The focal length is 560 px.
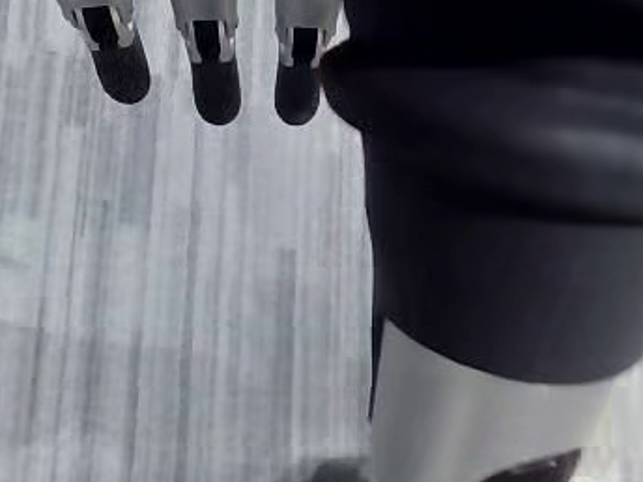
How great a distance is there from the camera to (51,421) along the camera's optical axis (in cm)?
53.6

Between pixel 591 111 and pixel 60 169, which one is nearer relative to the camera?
pixel 591 111

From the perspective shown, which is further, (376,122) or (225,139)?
(225,139)

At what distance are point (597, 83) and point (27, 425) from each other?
58.6 cm

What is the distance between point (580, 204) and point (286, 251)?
593 mm

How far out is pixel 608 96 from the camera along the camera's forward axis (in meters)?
0.06

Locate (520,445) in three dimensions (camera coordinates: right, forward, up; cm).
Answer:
(3.1, 9.0, -3.2)

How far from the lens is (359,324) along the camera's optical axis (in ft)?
2.28

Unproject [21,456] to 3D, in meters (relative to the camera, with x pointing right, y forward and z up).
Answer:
(-0.270, 0.524, -0.192)

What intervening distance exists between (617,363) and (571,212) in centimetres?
2.9

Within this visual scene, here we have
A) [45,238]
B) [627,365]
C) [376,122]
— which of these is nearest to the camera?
[376,122]

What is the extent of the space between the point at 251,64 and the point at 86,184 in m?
0.23

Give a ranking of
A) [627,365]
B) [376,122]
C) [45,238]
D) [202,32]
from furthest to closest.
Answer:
[45,238]
[202,32]
[627,365]
[376,122]

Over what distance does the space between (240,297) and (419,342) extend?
54.9cm

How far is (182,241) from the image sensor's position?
1.966ft

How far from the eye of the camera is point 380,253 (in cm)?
8.8

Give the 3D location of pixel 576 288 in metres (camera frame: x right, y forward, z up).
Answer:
(0.033, 0.073, -0.006)

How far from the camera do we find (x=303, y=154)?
672 millimetres

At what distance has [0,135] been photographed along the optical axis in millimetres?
528

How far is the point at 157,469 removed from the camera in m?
0.58

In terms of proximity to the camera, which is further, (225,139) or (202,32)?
(225,139)

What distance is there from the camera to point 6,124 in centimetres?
53.0

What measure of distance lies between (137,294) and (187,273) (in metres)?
0.05
